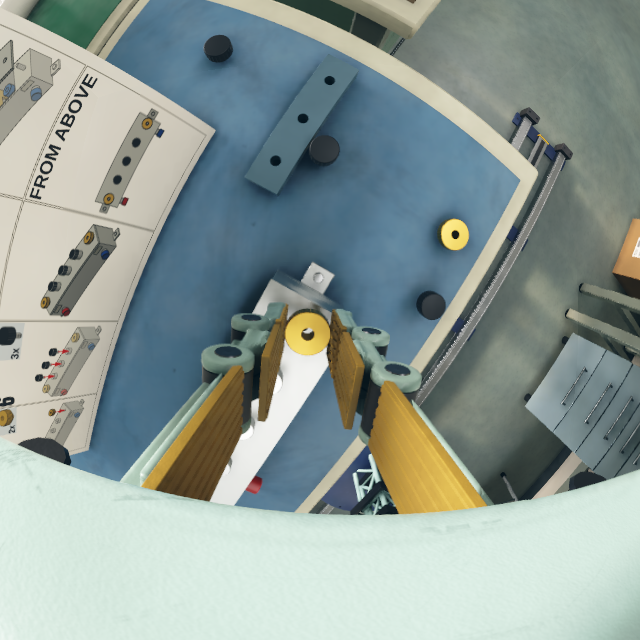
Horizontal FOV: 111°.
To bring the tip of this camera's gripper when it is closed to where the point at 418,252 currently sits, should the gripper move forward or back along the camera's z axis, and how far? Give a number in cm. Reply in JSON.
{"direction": "forward", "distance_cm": 10.2}

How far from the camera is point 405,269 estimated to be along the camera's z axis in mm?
306

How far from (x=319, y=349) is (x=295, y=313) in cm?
2.8

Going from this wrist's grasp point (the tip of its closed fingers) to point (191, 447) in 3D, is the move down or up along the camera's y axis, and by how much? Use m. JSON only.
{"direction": "down", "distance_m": 0.018}

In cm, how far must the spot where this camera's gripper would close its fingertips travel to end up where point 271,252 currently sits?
12.7

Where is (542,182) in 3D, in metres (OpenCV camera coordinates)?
(0.937, -0.579, 1.080)

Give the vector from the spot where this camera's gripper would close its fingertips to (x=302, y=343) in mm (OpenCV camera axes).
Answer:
(-4, 3, 14)

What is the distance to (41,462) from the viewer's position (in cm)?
2.6

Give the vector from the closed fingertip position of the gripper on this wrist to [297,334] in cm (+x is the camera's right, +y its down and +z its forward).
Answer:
(-0.7, -0.3, 1.2)

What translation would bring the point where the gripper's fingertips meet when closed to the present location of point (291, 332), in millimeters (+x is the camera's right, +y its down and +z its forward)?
(-11, -5, 12)

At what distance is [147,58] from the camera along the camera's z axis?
0.750 feet

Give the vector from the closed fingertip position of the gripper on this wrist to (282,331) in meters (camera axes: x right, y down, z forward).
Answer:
(-0.013, -0.006, -0.019)

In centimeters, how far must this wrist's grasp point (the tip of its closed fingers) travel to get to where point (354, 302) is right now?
12.3

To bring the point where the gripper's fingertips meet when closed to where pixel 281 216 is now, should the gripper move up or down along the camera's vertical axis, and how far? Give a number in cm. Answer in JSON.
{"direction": "up", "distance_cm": 10.6}

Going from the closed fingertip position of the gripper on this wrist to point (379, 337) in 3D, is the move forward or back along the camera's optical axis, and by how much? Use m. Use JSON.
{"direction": "back", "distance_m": 0.031}

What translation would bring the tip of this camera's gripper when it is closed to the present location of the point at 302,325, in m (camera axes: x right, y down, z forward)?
(-0.004, -0.009, 0.011)

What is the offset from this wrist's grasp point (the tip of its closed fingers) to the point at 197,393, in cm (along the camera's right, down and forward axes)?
(-3.6, 1.3, -9.1)

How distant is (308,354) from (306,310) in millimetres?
29

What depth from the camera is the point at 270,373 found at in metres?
0.131

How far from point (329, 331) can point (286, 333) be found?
0.091 feet
